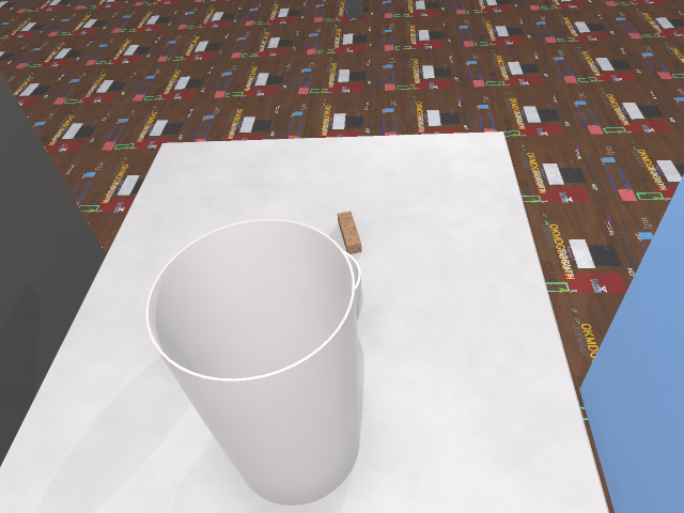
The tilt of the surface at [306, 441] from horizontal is 88°.
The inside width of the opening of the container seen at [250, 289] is 12.4 cm.
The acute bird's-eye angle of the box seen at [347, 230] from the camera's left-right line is 79°.
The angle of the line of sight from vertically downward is 44°.
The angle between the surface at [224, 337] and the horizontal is 88°.
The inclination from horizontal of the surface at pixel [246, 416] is 88°.
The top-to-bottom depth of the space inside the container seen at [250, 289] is 20.5 cm.
